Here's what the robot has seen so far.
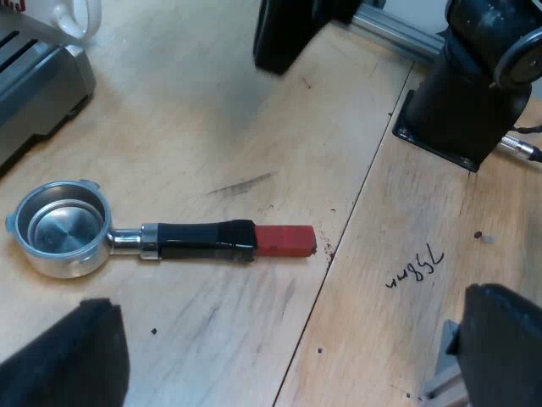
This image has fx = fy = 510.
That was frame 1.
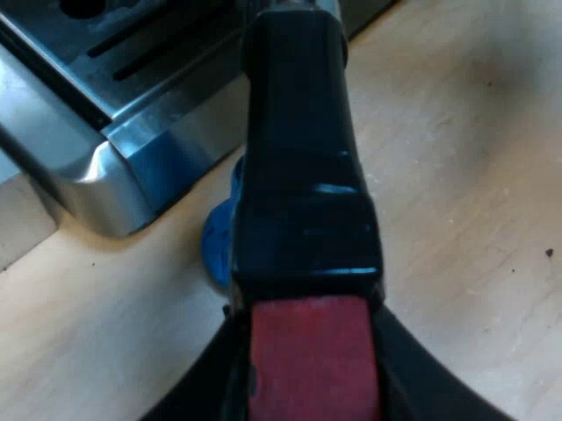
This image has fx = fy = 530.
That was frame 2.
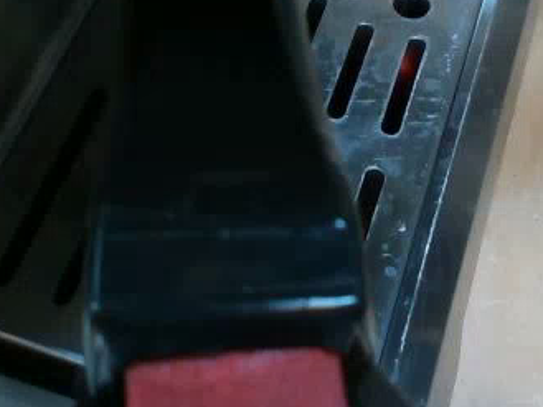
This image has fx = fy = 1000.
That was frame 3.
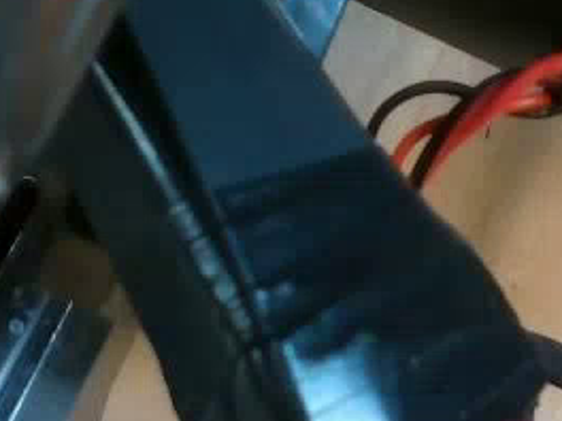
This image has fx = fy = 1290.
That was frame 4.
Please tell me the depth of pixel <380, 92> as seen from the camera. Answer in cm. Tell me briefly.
Around 36.4 centimeters.
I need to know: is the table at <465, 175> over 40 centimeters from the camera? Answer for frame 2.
No.
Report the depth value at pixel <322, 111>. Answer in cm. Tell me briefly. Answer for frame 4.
Roughly 11.6 centimeters from the viewpoint.
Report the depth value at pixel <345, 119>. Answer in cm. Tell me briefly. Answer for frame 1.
51.2 centimeters.
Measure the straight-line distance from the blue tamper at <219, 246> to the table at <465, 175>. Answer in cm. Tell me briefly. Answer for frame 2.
Approximately 13.6 centimeters.
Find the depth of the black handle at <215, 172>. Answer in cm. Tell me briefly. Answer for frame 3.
9.4 centimeters or so.
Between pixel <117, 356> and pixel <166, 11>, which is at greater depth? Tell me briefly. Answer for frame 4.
It's pixel <117, 356>.
